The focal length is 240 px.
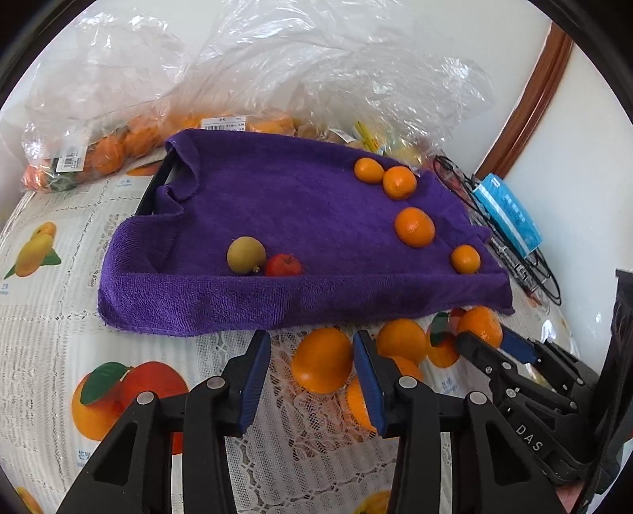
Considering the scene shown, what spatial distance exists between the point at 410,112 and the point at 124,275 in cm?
28.4

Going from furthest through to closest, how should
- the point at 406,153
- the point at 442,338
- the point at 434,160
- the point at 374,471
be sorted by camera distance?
the point at 434,160, the point at 406,153, the point at 442,338, the point at 374,471

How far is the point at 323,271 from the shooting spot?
18.0 cm

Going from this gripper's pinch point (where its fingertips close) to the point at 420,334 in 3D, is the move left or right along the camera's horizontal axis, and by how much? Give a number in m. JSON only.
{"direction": "right", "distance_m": 0.068}

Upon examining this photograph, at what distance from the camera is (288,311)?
0.126 metres

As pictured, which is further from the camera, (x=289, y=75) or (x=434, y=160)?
(x=434, y=160)

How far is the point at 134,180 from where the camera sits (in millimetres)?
187

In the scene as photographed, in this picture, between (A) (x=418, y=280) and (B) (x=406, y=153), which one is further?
(B) (x=406, y=153)

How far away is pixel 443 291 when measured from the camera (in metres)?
0.168

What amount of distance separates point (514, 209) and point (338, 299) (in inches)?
15.41

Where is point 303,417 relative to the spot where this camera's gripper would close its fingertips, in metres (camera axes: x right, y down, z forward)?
(-0.005, 0.043, -0.014)

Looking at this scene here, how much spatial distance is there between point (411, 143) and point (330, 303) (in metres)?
0.214

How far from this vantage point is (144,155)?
0.222 metres

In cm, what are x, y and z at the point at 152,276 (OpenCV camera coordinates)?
(-7.8, 0.1, 10.0)

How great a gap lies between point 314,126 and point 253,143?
0.086 m

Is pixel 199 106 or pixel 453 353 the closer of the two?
pixel 453 353

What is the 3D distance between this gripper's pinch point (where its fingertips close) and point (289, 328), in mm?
22

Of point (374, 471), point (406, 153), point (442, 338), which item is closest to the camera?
point (374, 471)

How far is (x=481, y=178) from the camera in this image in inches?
20.68

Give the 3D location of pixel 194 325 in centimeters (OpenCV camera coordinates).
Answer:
(-6.0, 2.6, 11.1)

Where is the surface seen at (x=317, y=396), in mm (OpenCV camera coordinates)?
(3, 69, 126)

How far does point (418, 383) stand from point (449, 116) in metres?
0.219

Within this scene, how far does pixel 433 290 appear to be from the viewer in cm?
16.3

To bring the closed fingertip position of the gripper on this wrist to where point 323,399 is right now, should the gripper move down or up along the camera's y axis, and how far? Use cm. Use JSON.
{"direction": "down", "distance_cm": 3.6}

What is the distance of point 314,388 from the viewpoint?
11.4 centimetres

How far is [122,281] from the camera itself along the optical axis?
9.4cm

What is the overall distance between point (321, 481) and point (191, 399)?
8.7cm
